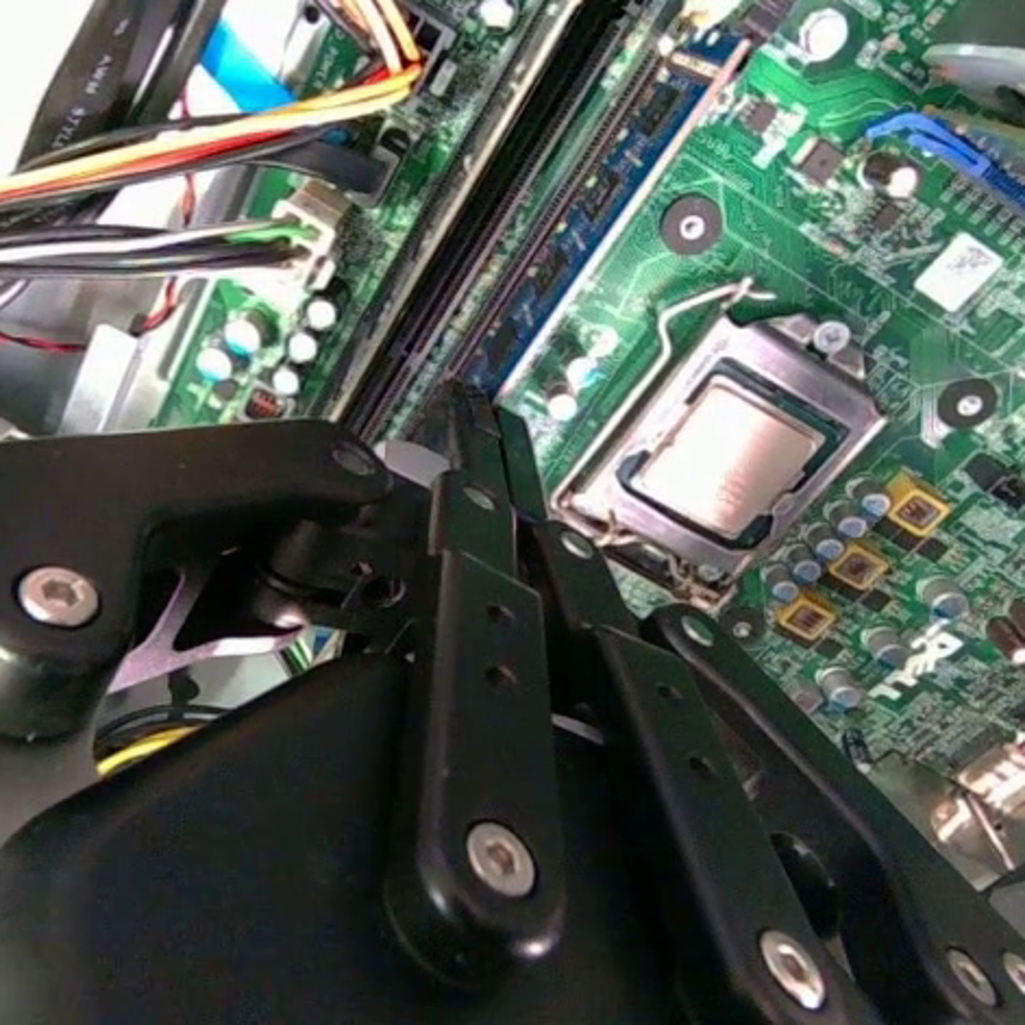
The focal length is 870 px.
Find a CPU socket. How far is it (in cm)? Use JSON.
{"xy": [708, 464], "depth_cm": 19.5}
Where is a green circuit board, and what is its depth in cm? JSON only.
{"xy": [843, 253], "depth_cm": 17.4}
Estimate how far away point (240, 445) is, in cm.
11.1
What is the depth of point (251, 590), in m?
0.116
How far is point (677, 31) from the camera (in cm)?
15.3
